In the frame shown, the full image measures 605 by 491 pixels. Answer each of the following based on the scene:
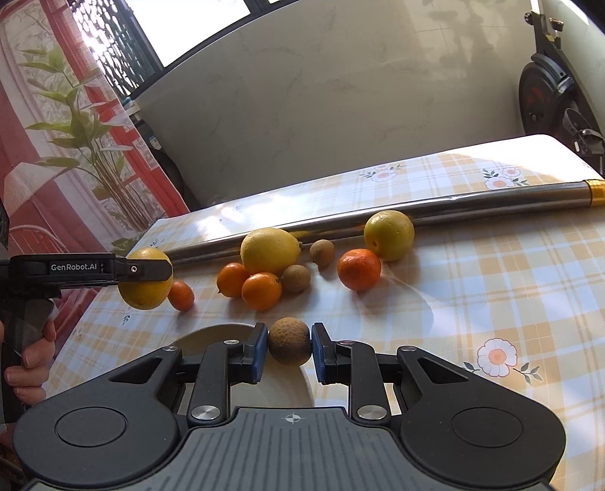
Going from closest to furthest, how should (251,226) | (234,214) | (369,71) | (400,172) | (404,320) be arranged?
(404,320)
(400,172)
(251,226)
(234,214)
(369,71)

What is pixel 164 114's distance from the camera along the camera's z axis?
1.440m

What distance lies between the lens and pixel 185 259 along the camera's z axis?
0.416 metres

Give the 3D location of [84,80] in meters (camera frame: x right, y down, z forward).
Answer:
(-0.763, -0.684, 0.670)

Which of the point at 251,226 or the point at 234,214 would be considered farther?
the point at 234,214

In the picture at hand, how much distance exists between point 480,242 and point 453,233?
0.031 meters

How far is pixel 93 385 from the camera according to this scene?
0.190 ft

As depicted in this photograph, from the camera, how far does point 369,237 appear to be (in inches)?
9.88

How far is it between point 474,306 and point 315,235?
0.184 meters

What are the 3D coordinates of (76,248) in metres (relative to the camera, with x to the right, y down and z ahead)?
(-0.716, -0.052, 0.750)

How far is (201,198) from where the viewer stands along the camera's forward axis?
1.824m

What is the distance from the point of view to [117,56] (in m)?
1.285

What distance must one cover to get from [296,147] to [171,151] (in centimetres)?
83.1

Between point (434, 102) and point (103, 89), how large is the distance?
141.3 cm

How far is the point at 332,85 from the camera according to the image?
113.2cm

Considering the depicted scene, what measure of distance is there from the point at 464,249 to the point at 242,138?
1.470 metres

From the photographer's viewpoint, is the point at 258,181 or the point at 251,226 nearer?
the point at 251,226

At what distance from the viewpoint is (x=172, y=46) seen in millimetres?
1234

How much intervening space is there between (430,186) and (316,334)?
29.2 centimetres

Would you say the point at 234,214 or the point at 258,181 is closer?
the point at 234,214

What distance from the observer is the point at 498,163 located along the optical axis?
0.965ft

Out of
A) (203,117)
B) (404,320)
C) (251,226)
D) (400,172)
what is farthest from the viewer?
(203,117)

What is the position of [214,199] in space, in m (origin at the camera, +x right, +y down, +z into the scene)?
(-0.497, -0.428, 1.800)
